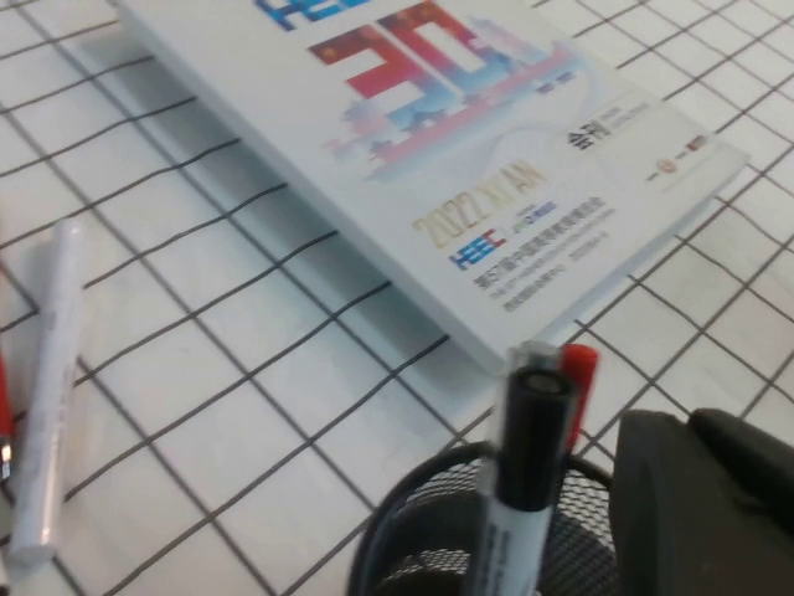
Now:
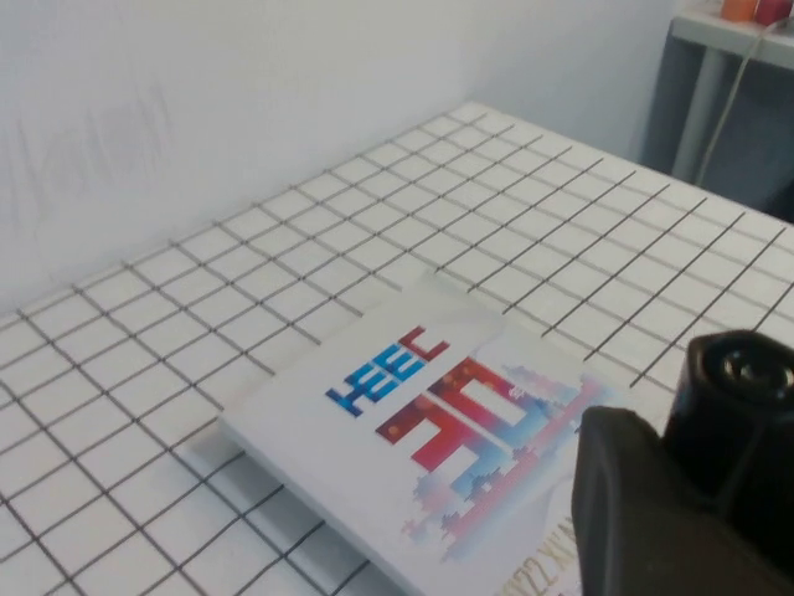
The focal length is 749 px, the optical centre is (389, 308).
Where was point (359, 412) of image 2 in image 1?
[291, 27]
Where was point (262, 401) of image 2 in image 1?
out of view
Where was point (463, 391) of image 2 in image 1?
[417, 31]
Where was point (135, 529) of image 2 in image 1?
[0, 112]
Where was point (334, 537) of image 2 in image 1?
[244, 156]
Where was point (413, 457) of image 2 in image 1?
[349, 81]
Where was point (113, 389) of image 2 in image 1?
out of view
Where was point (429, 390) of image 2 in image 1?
[379, 22]
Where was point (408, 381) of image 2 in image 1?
[355, 9]
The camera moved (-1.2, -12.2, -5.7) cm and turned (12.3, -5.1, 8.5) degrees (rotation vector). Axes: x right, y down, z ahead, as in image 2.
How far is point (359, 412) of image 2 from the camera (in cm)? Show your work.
In image 1: (291, 27)
Lens distortion: small
Corrected for the turn = (291, 27) rotated by (-12.3, 5.1, -8.5) degrees = (335, 212)
Shift in y = 212 - 412 = -200 px
Pixels from centre = 212 - 308 = -96 px
Depth = (focal length · move down - pixels from centre · move ahead) / shift = (749 · (-12.2) - (-96) · (-5.7)) / (-200) = (-9137.8 - 547.2) / (-200) = -9685 / (-200) = 48.4 cm
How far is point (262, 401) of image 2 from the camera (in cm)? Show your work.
In image 1: out of view, so can't triangulate
Depth by eye ≈ 50.3 cm
